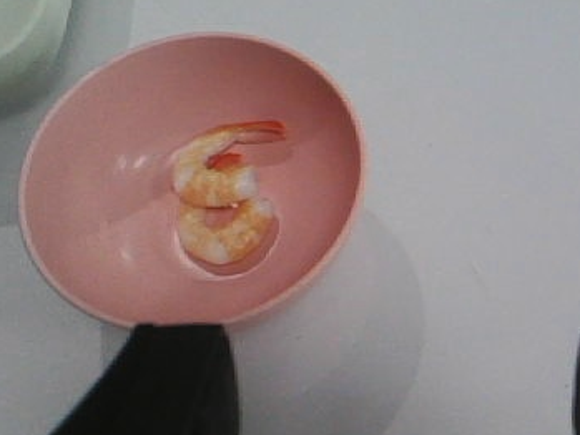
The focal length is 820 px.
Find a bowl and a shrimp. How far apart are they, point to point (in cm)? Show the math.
Bowl: pixel (98, 198), depth ~ 34.9 cm
Shrimp: pixel (213, 176), depth ~ 35.8 cm
Offset across the image ~ 4.7 cm
Depth offset = 35.8 - 34.9 = 0.9 cm
Straight-line distance = sqrt(offset across the image**2 + depth offset**2) = sqrt(4.7**2 + 0.9**2) = 4.8 cm
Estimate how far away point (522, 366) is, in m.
0.342
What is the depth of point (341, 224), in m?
0.317
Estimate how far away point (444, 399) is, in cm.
33.5
